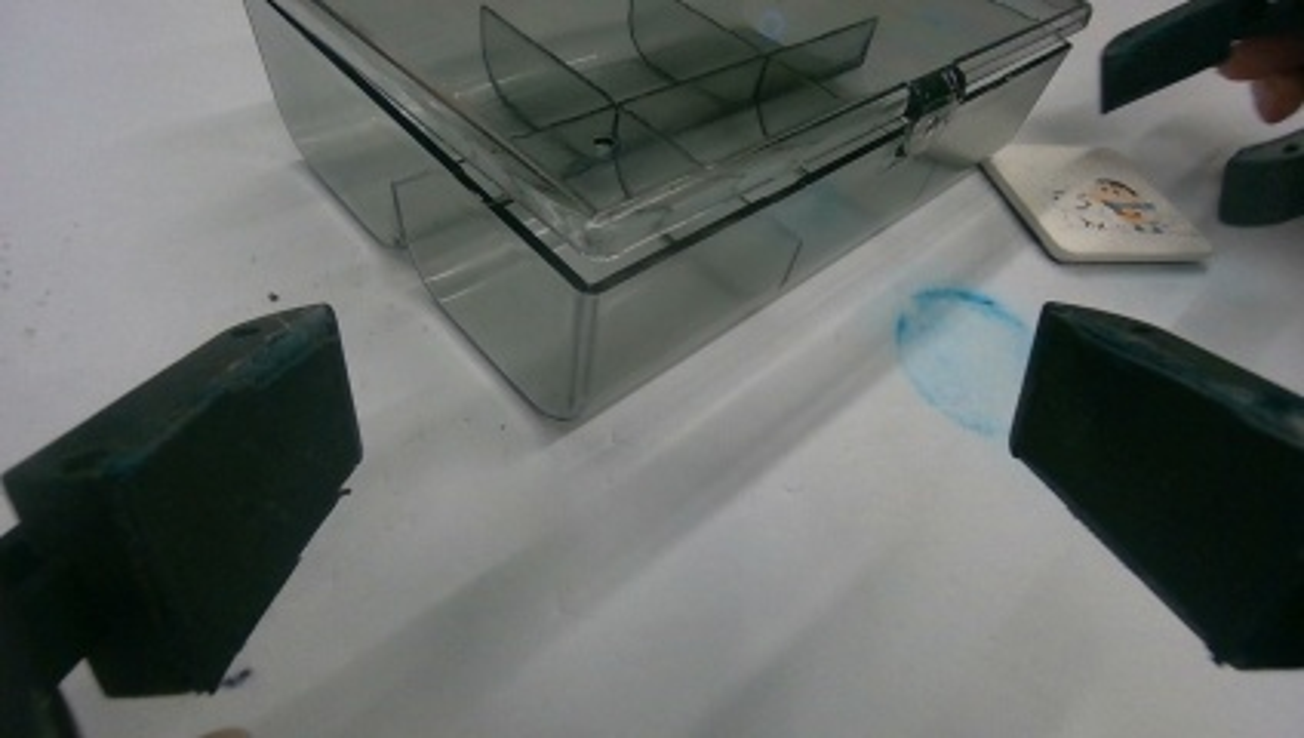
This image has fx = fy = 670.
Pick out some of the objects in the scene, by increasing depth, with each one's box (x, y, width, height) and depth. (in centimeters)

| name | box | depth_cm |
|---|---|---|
| clear plastic box | [246, 0, 843, 418] | 18.1 |
| white square coaster | [984, 145, 228, 116] | 21.5 |

